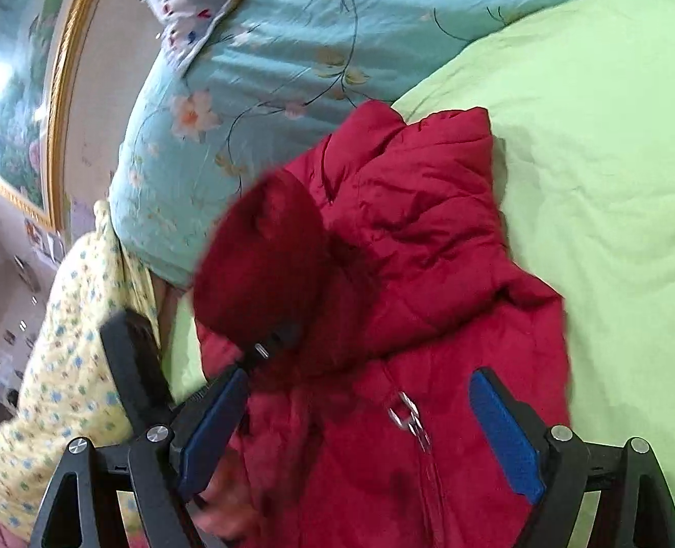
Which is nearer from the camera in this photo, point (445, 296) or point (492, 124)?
point (445, 296)

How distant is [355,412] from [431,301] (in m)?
0.110

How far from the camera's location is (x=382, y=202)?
259mm

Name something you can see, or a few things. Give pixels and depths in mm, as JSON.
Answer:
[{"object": "red jacket", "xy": [425, 290], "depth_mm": 217}]

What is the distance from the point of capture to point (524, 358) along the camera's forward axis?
0.145 metres

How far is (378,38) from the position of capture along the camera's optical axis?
0.334m

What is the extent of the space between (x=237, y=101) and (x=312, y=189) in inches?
7.98

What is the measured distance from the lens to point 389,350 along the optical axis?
0.747ft

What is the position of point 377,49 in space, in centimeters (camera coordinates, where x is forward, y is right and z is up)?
(34.8, 5.0, 30.8)

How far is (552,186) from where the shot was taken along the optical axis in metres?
0.197

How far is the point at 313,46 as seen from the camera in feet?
1.171

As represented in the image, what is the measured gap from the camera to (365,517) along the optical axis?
0.172 metres

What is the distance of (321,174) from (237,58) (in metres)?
0.236

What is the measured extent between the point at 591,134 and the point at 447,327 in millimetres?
201

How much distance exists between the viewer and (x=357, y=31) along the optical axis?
33.2 centimetres

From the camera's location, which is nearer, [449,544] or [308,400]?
[449,544]

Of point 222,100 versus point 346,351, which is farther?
point 222,100

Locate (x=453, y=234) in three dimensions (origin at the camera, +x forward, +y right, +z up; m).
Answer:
(0.214, 0.083, 0.028)
